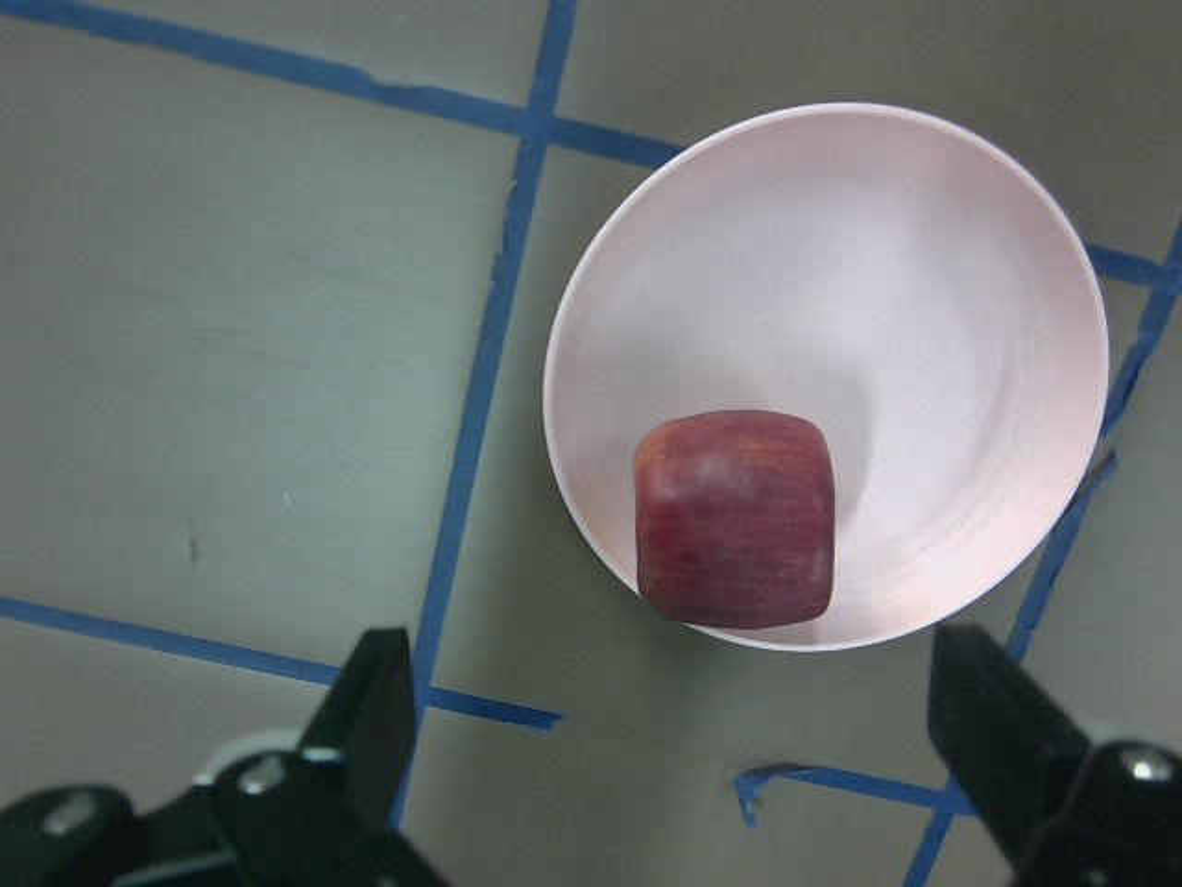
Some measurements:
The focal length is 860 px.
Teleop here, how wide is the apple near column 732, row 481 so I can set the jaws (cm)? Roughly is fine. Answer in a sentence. From the image, the width of the apple near column 732, row 481 is estimated at 6 centimeters.
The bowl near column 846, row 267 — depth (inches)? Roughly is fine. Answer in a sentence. The range from the camera to the bowl near column 846, row 267 is 12 inches.
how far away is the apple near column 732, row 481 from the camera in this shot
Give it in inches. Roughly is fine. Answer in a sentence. The apple near column 732, row 481 appears at a camera distance of 10 inches.
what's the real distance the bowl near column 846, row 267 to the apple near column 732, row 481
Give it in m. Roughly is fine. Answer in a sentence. The distance of the bowl near column 846, row 267 from the apple near column 732, row 481 is about 0.10 meters.
